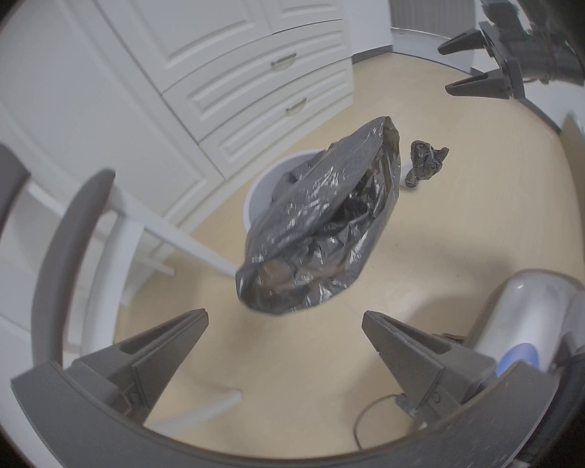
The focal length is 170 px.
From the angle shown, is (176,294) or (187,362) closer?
(187,362)

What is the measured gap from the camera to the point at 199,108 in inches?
15.18

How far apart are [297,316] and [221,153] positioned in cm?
56.6

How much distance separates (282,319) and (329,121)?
866 mm

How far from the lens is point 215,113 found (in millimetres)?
426

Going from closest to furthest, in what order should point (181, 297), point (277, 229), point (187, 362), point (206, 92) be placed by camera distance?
point (277, 229)
point (206, 92)
point (187, 362)
point (181, 297)

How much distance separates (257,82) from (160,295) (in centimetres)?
86.9

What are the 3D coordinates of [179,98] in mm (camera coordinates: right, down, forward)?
(-304, -370, 330)

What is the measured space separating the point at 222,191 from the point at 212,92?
361 mm

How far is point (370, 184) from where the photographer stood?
0.766 feet

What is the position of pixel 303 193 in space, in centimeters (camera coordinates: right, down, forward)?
(1.3, -4.7, 19.5)

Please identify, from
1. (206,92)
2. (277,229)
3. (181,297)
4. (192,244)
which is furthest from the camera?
(181,297)

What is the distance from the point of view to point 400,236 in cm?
42.8

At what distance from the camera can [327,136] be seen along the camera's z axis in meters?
0.693

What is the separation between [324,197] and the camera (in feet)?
0.631

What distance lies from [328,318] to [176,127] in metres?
0.665

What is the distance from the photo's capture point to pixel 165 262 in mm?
623

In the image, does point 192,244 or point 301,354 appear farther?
point 301,354

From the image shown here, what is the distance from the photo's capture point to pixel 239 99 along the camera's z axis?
0.439m

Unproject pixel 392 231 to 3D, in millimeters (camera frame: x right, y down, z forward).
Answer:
(280, -6, 442)

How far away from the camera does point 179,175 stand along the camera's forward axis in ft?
1.561

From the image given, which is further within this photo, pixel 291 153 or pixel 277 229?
pixel 291 153

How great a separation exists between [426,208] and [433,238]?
9.8cm
